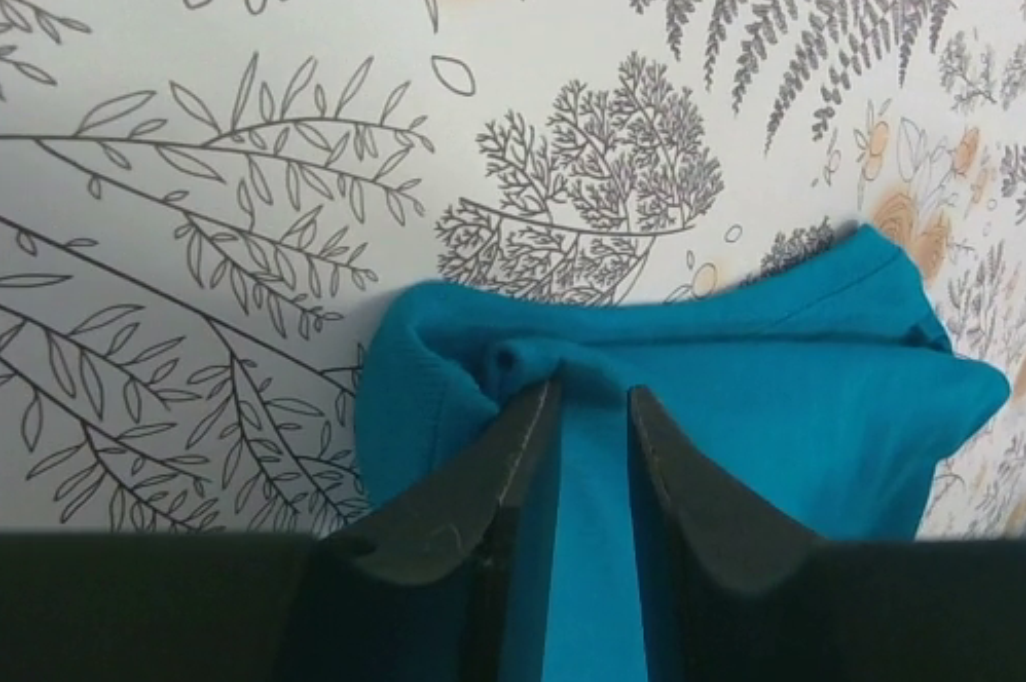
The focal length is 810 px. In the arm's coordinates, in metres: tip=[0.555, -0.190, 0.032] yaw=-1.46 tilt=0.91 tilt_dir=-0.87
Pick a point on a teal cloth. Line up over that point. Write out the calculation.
Teal cloth: pixel (819, 376)
Where the gripper would land: (567, 389)
Gap right in the picture ≈ 0.093 m
Gap up in the picture ≈ -0.033 m
Picture right, in the arm's axes = (cos(yaw), sin(yaw)) = (cos(-1.46), sin(-1.46)) = (0.111, -0.994)
Picture up, in the arm's axes = (-sin(yaw), cos(yaw)) = (0.994, 0.111)
Move = gap right · picture right + gap up · picture up = 0.093 · (0.111, -0.994) + (-0.033) · (0.994, 0.111) = (-0.022, -0.096) m
Target = tip + move = (0.555, -0.190) + (-0.022, -0.096) = (0.533, -0.286) m
Distance to move = √((-0.022)² + (-0.096)²) = 0.098 m
Lined up to begin with (within 0.02 m)? 0.098 ≥ 0.02, so no
